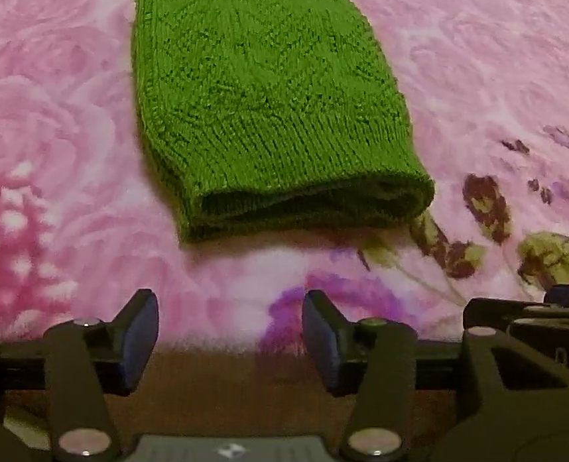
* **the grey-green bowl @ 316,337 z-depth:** no grey-green bowl in view
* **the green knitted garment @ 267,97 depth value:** 11.7 inches
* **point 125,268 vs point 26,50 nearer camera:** point 125,268
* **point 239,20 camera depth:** 14.0 inches
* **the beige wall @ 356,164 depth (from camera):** not in this picture
